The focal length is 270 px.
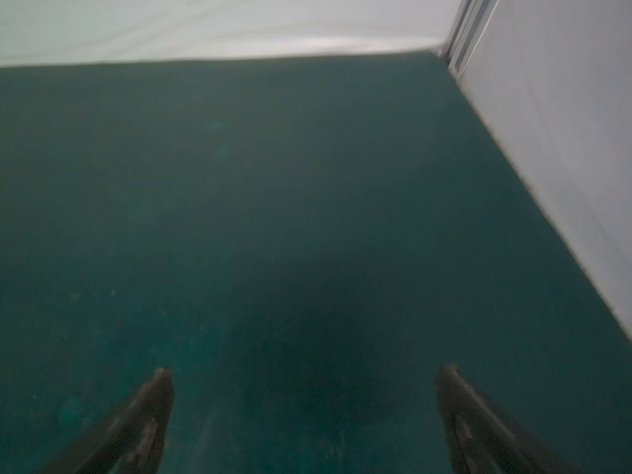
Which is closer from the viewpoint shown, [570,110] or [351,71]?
[570,110]

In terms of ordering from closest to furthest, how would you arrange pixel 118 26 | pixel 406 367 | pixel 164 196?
1. pixel 406 367
2. pixel 164 196
3. pixel 118 26

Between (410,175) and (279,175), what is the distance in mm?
138

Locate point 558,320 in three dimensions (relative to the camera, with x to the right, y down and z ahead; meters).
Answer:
(0.192, 0.062, 0.225)

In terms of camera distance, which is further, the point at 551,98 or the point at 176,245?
the point at 551,98

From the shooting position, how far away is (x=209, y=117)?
0.309 m

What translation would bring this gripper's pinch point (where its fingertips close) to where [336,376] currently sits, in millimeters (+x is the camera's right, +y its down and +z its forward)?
(20, 42, 95)

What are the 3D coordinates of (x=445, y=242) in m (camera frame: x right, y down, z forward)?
(0.117, 0.005, 0.251)

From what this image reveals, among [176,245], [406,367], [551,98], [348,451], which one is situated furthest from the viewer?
[551,98]

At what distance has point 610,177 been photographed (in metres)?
0.240

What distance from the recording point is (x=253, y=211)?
0.249 m

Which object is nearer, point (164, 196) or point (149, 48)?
point (164, 196)

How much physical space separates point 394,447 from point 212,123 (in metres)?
0.331

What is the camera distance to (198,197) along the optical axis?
25.3cm

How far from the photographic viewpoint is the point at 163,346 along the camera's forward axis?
0.188m

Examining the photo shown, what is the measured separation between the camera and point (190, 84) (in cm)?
33.8

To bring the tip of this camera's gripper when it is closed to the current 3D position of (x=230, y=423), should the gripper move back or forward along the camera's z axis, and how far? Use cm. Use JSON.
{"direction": "forward", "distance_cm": 7.5}

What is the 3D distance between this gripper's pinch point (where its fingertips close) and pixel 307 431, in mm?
103

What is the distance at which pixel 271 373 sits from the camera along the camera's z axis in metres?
0.187

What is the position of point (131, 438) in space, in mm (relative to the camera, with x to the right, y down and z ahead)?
(-55, 56, 76)

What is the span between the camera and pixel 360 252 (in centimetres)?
23.9

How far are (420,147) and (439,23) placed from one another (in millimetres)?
201

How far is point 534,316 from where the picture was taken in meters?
0.225

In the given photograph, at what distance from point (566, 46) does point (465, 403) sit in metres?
0.343

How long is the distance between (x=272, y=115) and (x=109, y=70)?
0.781 ft

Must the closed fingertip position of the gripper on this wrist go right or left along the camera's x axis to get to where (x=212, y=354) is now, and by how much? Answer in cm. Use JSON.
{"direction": "left", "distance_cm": 6.9}

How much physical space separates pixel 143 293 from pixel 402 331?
20.6cm
